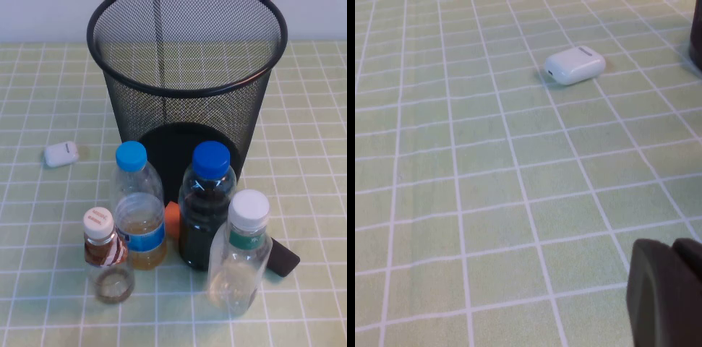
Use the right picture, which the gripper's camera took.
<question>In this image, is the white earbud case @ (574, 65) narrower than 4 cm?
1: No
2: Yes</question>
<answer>1</answer>
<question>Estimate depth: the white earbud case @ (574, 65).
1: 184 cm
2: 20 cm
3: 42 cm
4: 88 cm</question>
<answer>3</answer>
